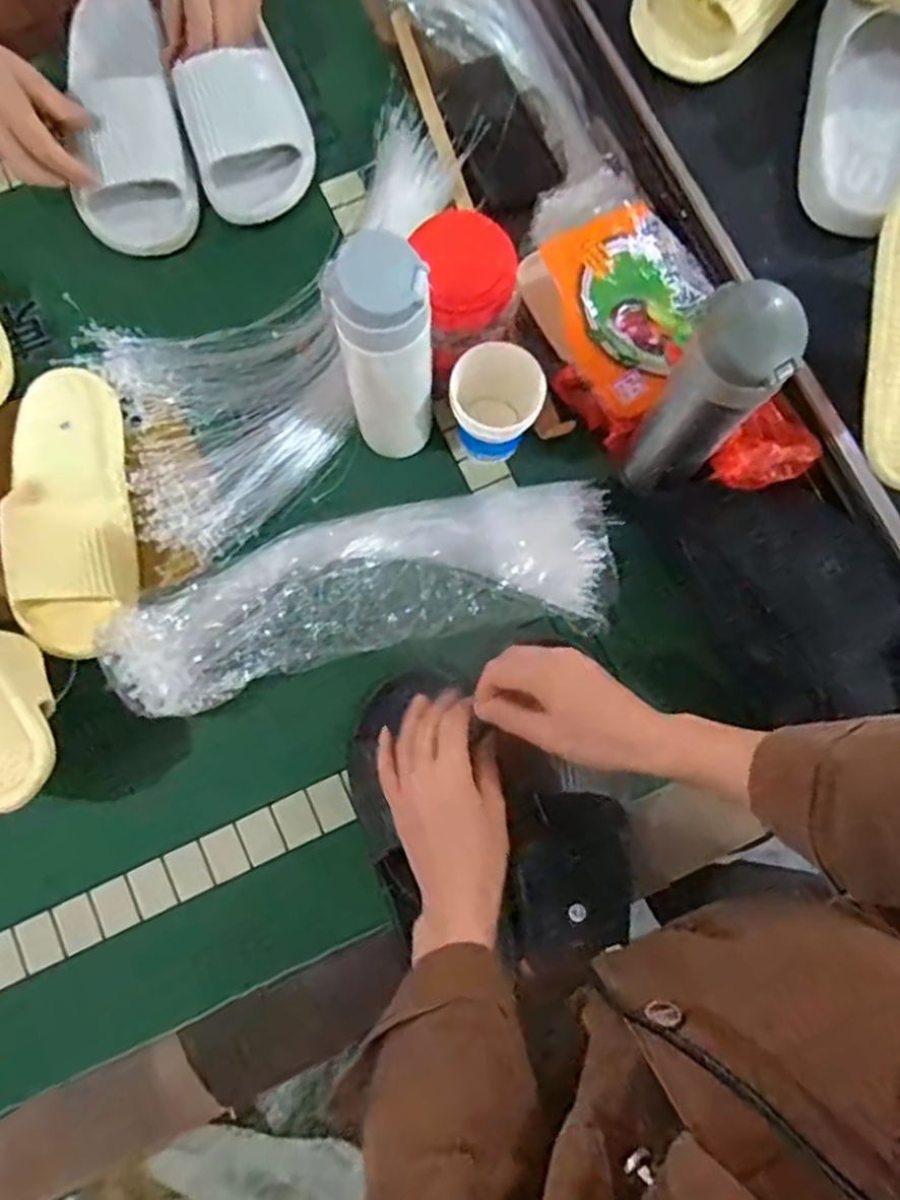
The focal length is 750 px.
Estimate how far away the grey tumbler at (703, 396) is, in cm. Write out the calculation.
Edges: (759, 280), (650, 490)
Physical size ≈ 17.0 cm
Apparent size = √((759 − 650)² + (490 − 280)²) = 237 px
Depth = focal length × physical size ÷ apparent size = 750 × 17.0 ÷ 237 = 53.8 cm
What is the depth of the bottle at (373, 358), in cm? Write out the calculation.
Edges: (359, 230), (417, 454)
Physical size ≈ 17.2 cm
Apparent size = √((417 − 359)² + (454 − 230)²) = 231 px
Depth = focal length × physical size ÷ apparent size = 750 × 17.2 ÷ 231 = 55.8 cm
